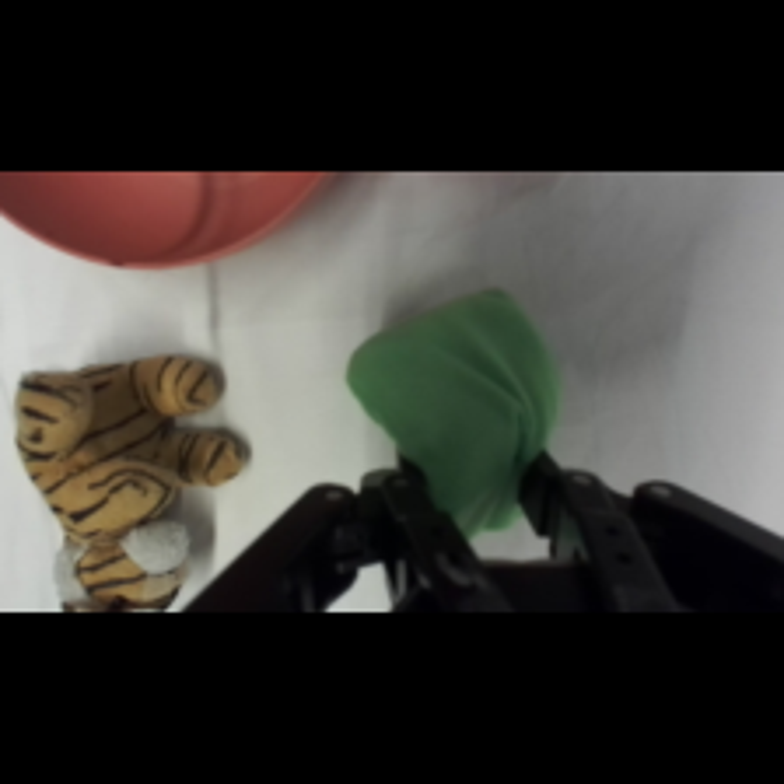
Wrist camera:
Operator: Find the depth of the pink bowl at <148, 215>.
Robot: 18.6 centimetres.
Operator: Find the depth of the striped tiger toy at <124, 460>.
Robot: 18.2 centimetres.
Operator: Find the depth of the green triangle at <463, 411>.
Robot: 13.9 centimetres.
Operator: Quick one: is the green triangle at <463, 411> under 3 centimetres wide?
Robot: No.
